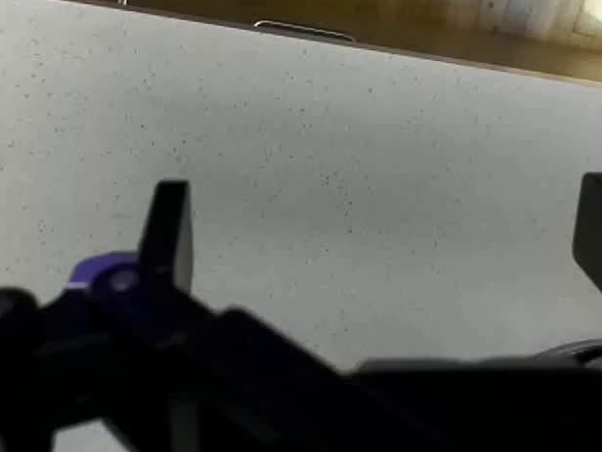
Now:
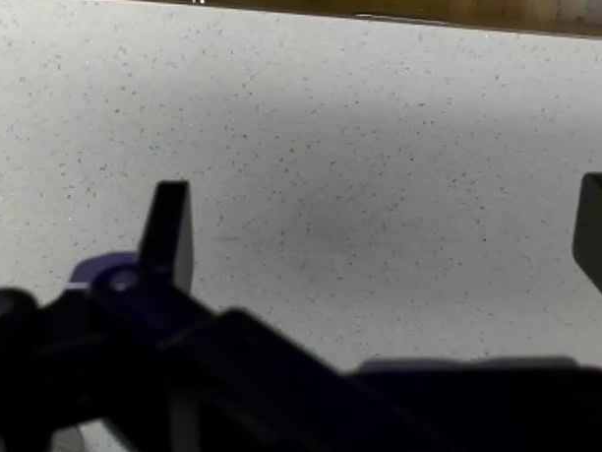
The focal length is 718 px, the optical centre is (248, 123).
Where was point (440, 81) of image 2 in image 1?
[320, 90]
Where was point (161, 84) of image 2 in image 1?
[69, 74]
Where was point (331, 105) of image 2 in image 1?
[222, 105]
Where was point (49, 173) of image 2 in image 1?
out of view
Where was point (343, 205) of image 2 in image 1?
[228, 193]
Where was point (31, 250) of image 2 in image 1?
out of view
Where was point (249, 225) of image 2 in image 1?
[142, 205]
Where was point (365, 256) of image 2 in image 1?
[245, 239]
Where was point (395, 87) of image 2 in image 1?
[281, 92]
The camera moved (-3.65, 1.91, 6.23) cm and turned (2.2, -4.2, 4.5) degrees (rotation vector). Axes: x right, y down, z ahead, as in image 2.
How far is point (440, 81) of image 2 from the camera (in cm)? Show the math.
In image 1: (320, 90)
Lens distortion: small
Corrected for the turn = (320, 90) rotated by (-2.2, 4.2, -4.5) degrees = (372, 110)
Shift in x = 372 - 440 = -68 px
Pixels from centre = 372 - 248 = 124 px
Depth = (focal length × move right - pixels from centre × move ahead) / shift = (718 × (-3.65) - 124 × 6.23) / (-68) = (-2620.7 - 772.52) / (-68) = -3393.22 / (-68) = 49.9 cm
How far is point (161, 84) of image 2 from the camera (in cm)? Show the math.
In image 1: (69, 74)
Lens distortion: small
Corrected for the turn = (69, 74) rotated by (-2.2, 4.2, -4.5) degrees = (122, 114)
Shift in x = 122 - 161 = -39 px
Pixels from centre = 122 - 248 = -126 px
Depth = (focal length × move right - pixels from centre × move ahead) / shift = (718 × (-3.65) - (-126) × 6.23) / (-39) = (-2620.7 - (-784.98)) / (-39) = -1835.72 / (-39) = 47.1 cm
